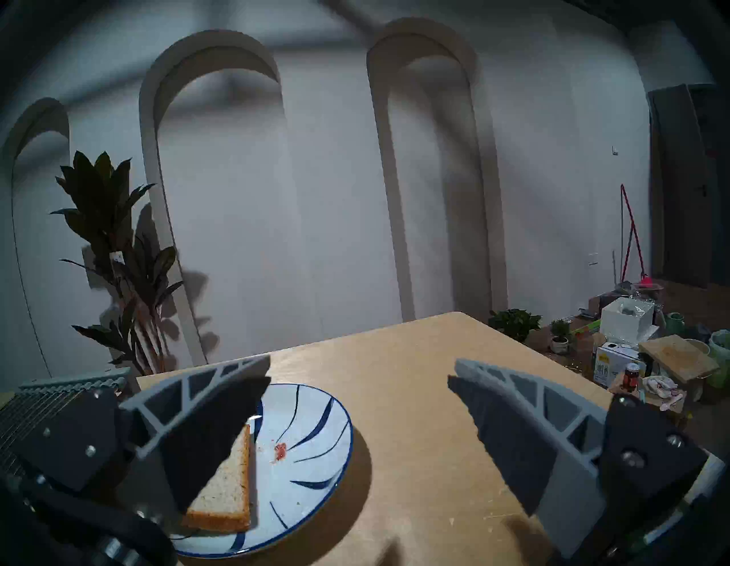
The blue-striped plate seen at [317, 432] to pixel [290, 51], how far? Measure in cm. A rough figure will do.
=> Approximately 183 centimeters.
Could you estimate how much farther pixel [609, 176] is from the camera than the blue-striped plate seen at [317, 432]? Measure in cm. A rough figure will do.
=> About 194 centimeters.
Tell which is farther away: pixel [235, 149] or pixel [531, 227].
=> It would be pixel [531, 227].
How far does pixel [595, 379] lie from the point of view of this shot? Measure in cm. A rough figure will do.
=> Maybe 122 centimeters.
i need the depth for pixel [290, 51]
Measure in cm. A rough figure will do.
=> Pixel [290, 51] sits about 136 centimeters away.
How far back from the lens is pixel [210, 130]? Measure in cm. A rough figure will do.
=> The camera is 151 centimeters from pixel [210, 130].
